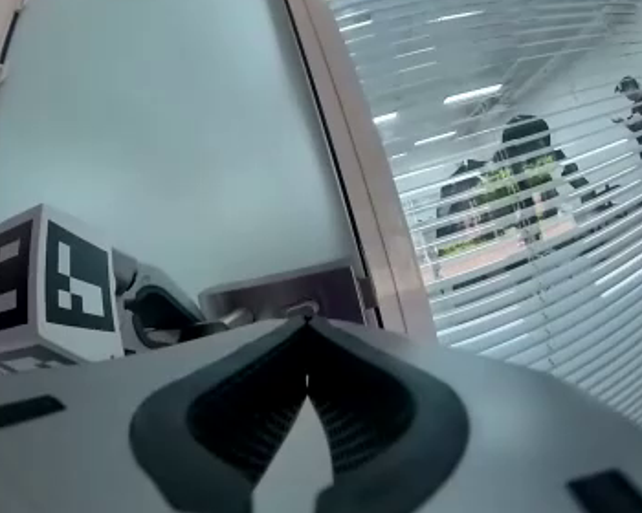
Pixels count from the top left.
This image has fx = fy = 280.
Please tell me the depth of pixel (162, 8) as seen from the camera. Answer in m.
I'd say 0.324 meters.
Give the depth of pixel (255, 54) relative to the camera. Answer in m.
Depth: 0.321 meters.
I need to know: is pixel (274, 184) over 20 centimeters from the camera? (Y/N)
Y
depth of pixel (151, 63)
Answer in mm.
It's about 336 millimeters away.
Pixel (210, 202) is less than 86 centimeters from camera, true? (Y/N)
Y
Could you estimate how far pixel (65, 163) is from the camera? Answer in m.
I'd say 0.377 meters.
